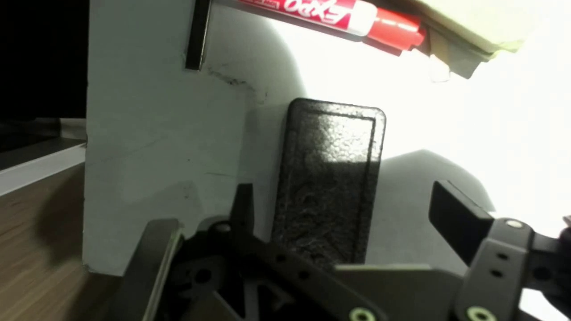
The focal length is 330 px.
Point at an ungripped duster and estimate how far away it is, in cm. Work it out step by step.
Position in the image: (328, 179)
Edges: (278, 178), (374, 191)
Size in pixels = sqrt((374 - 278)^2 + (191 - 178)^2) = 97 px
Actual size: about 5.6 cm
Distance = focal length * actual size / size in pixels = 330 * 5.6 / 97 = 19.1 cm
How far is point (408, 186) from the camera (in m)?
0.191
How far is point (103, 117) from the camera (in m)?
0.212
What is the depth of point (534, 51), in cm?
17.2
